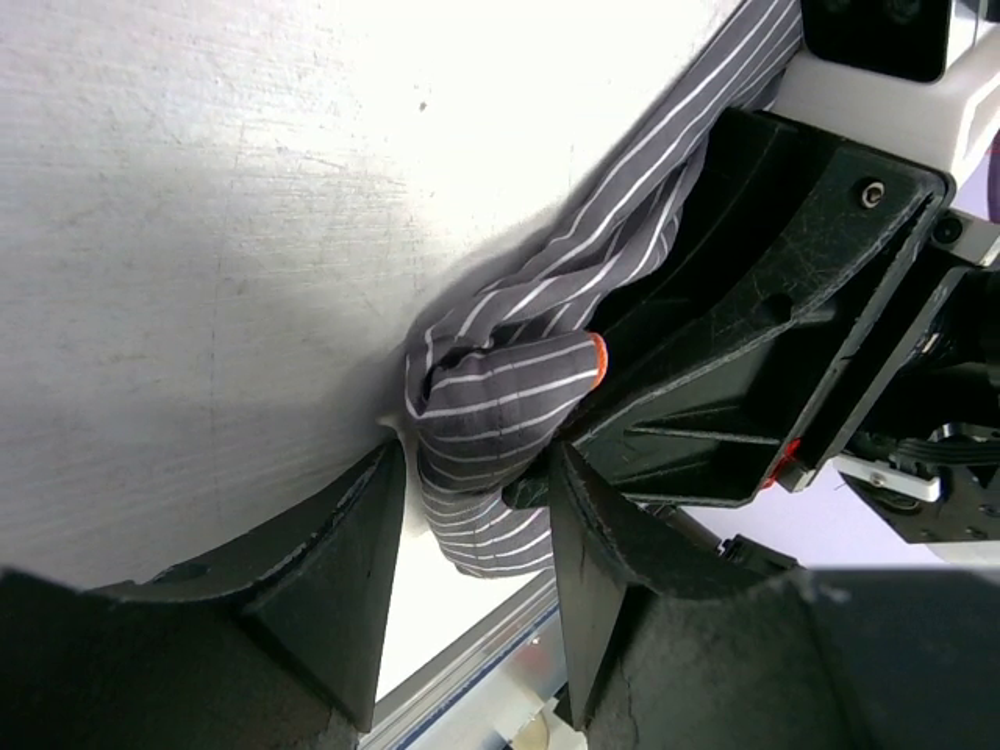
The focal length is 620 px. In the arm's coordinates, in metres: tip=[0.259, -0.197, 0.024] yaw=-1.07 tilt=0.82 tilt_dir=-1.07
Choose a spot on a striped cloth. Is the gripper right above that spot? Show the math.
Striped cloth: at (505, 366)
Spot straight below the gripper: (476, 452)
Gap right in the image ≈ 0.009 m
Gap up in the image ≈ 0.026 m
Image right, in the arm's axes = (cos(yaw), sin(yaw)) = (cos(-1.07), sin(-1.07)) = (0.480, -0.877)
Image up, in the arm's axes = (-sin(yaw), cos(yaw)) = (0.877, 0.480)
Move = gap right · image right + gap up · image up = 0.009 · (0.480, -0.877) + 0.026 · (0.877, 0.480) = (0.027, 0.005) m
Target = tip + move = (0.259, -0.197) + (0.027, 0.005) = (0.286, -0.192) m
Length of the move = √(0.027² + 0.005²) = 0.027 m
Lined up (within 0.02 m)? 0.027 ≥ 0.02, so no
